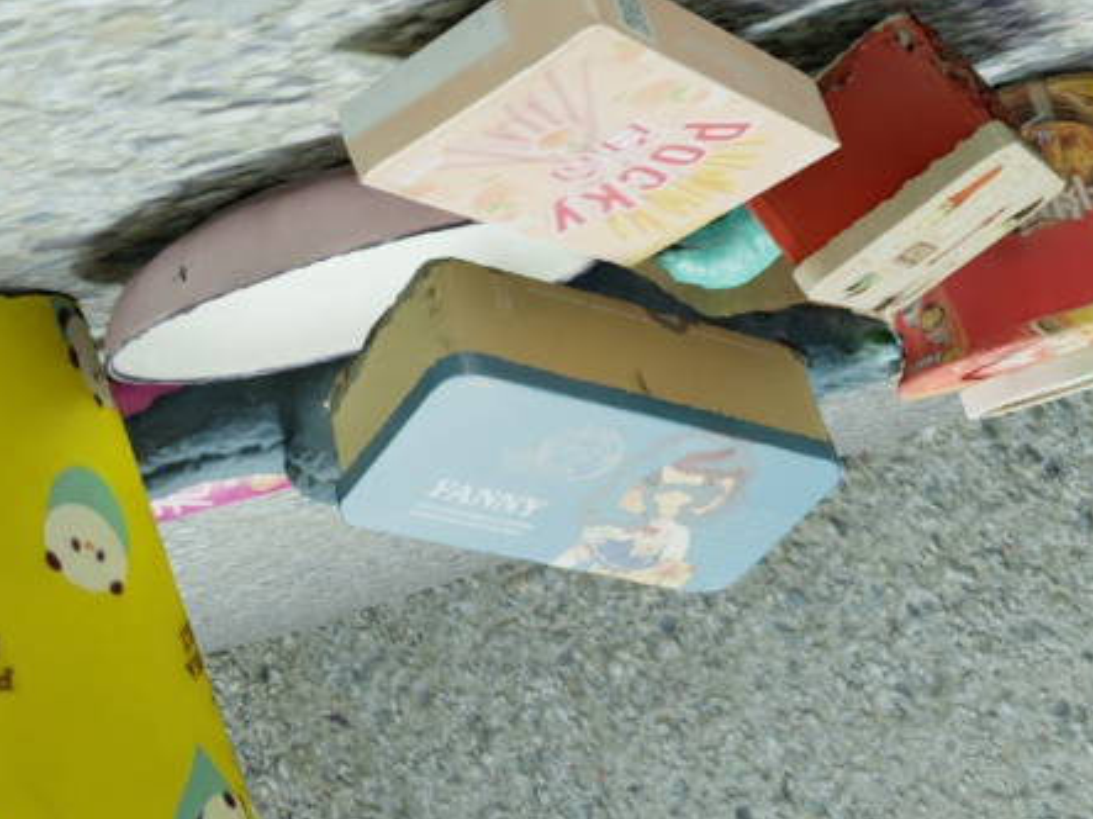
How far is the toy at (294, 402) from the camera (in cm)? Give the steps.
Opposite edges: (144, 481), (879, 323)
Real size ≈ 30.8 cm
Apparent size = √((879 − 144)² + (481 − 323)²) = 752 px
Focal length ≈ 2260 px
Distance = focal length × real size / apparent size = 2260 × 30.8 / 752 = 92.6 cm
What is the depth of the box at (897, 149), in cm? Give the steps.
Opposite edges: (784, 258), (992, 93)
Real size ≈ 9.4 cm
Apparent size = √((992 − 784)² + (258 − 93)²) = 265 px
Distance = focal length × real size / apparent size = 2260 × 9.4 / 265 = 80.2 cm
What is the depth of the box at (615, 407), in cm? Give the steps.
Opposite edges: (338, 377), (827, 495)
Real size ≈ 17.3 cm
Apparent size = √((827 − 338)² + (495 − 377)²) = 503 px
Distance = focal length × real size / apparent size = 2260 × 17.3 / 503 = 77.7 cm
